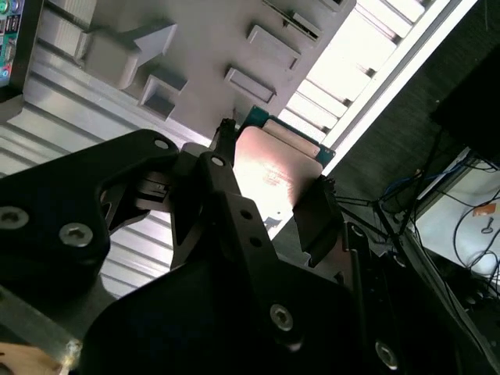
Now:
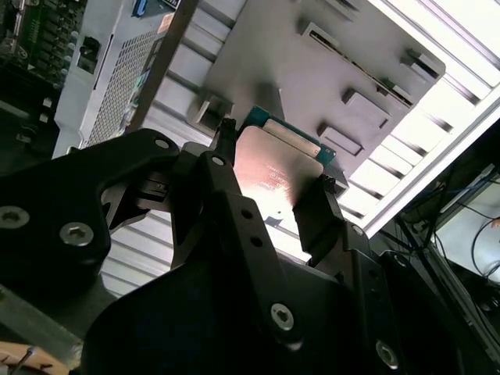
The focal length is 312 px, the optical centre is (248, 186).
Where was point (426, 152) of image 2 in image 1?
[351, 102]
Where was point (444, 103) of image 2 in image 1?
[362, 42]
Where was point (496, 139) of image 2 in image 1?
[472, 122]
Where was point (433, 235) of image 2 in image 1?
[412, 224]
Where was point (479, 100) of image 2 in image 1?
[401, 39]
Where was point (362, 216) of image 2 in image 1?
hidden
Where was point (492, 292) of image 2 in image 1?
[477, 284]
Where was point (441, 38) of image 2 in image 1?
out of view
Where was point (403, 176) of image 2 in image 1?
[330, 131]
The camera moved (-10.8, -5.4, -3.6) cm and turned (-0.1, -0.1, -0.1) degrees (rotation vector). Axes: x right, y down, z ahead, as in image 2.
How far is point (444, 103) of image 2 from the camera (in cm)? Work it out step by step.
Same point in image 1: (362, 42)
Lens distortion: small
Corrected for the turn = (362, 42) rotated by (0.1, 0.1, 0.1) degrees = (363, 41)
Parallax in x = 363 - 444 = -81 px
Pixels from centre = 363 - 248 = 115 px
Depth = (focal length * move right - pixels from centre * move ahead) / parallax = (312 * (-10.8) - 115 * (-3.6)) / (-81) = (-3369.6 - (-414)) / (-81) = -2955.6 / (-81) = 36.5 cm
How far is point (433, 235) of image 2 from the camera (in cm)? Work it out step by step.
Same point in image 1: (412, 224)
Lens distortion: small
Corrected for the turn = (412, 224) rotated by (0.1, 0.1, 0.1) degrees = (413, 224)
Parallax in x = 413 - 433 = -20 px
Pixels from centre = 413 - 248 = 165 px
Depth = (focal length * move right - pixels from centre * move ahead) / parallax = (312 * (-10.8) - 165 * (-3.6)) / (-20) = (-3369.6 - (-594)) / (-20) = -2775.6 / (-20) = 138.8 cm
